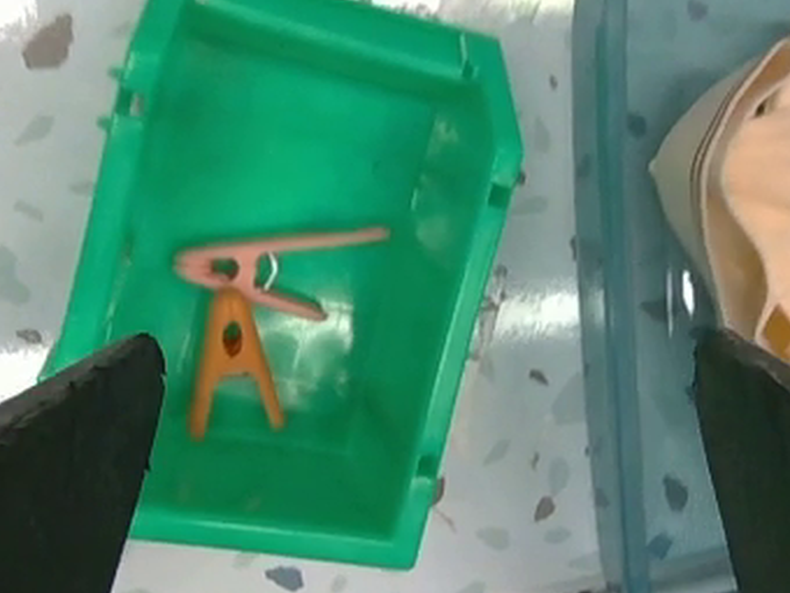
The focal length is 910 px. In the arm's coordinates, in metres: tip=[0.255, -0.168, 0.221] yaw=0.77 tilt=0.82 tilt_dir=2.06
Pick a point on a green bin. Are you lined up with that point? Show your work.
Green bin: at (303, 401)
Spot straight below the gripper: (296, 233)
Error right in the picture ≈ 0.003 m
Error up in the picture ≈ -0.066 m
Picture right, in the arm's axes = (cos(yaw), sin(yaw)) = (cos(0.77), sin(0.77)) = (0.718, 0.696)
Picture up, in the arm's axes = (-sin(yaw), cos(yaw)) = (-0.696, 0.718)
Move = error right × picture right + error up × picture up = 0.003 × (0.718, 0.696) + (-0.066) × (-0.696, 0.718) = (0.048, -0.045) m
Goal = tip + move = (0.255, -0.168) + (0.048, -0.045) = (0.303, -0.213) m
Length of the move = √(0.048² + (-0.045)²) = 0.066 m
Lined up (within 0.02 m)? 0.066 ≥ 0.02, so no
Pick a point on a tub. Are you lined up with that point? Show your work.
Tub: at (616, 168)
Spot straight below the gripper: (296, 233)
Error right in the picture ≈ 0.090 m
Error up in the picture ≈ 0.025 m
Picture right, in the arm's axes = (cos(yaw), sin(yaw)) = (cos(0.77), sin(0.77)) = (0.718, 0.696)
Picture up, in the arm's axes = (-sin(yaw), cos(yaw)) = (-0.696, 0.718)
Move = error right × picture right + error up × picture up = 0.090 × (0.718, 0.696) + 0.025 × (-0.696, 0.718) = (0.047, 0.081) m
Goal = tip + move = (0.255, -0.168) + (0.047, 0.081) = (0.302, -0.087) m
Length of the move = √(0.047² + 0.081²) = 0.094 m
Lined up (within 0.02 m)? 0.094 ≥ 0.02, so no
